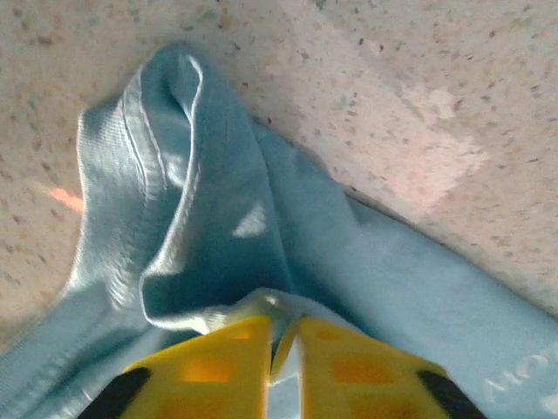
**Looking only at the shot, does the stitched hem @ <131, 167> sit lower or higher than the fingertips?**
Higher

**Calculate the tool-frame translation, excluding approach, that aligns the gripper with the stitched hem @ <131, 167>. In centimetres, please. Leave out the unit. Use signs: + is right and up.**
-5.0, 3.5

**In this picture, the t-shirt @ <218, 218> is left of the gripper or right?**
left

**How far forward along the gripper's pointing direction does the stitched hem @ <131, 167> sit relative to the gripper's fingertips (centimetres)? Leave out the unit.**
3.6

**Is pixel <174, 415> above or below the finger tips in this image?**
Below

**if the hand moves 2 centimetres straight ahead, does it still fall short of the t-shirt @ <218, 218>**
Yes

